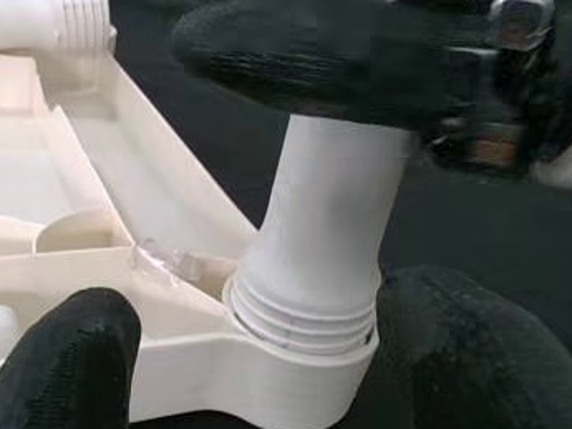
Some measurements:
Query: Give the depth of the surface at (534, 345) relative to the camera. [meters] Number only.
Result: 0.075
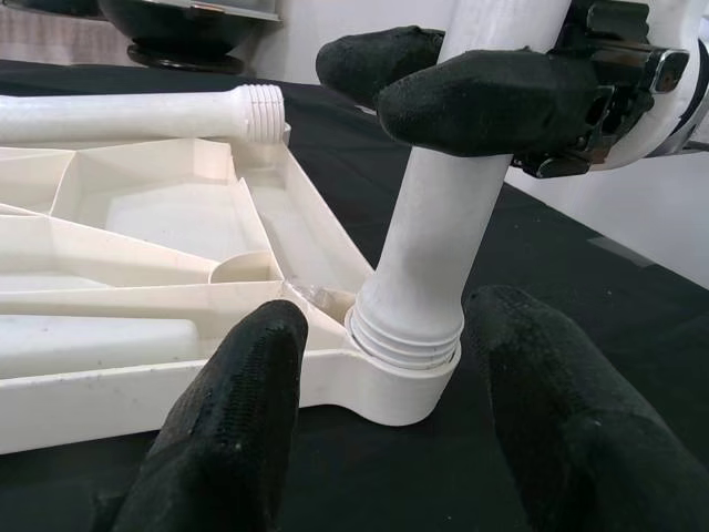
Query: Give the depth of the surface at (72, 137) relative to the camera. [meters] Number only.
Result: 0.357
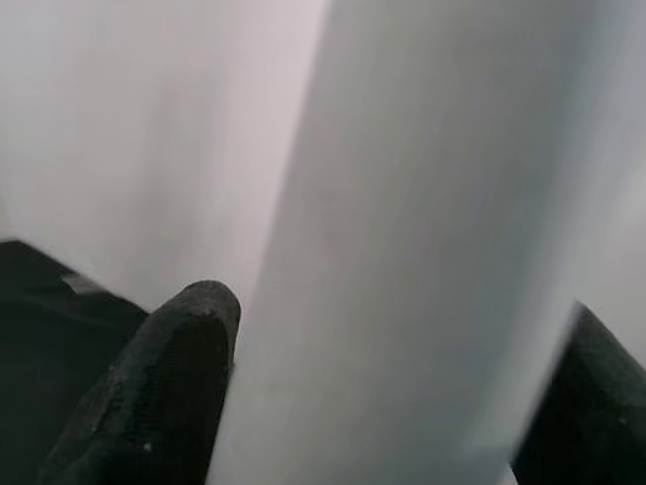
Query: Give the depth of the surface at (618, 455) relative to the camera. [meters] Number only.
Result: 0.062
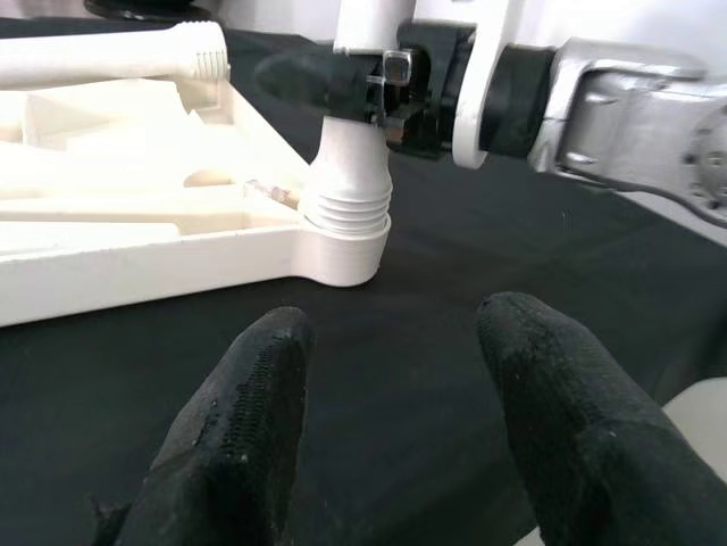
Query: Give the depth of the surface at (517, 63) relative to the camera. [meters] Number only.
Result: 0.196
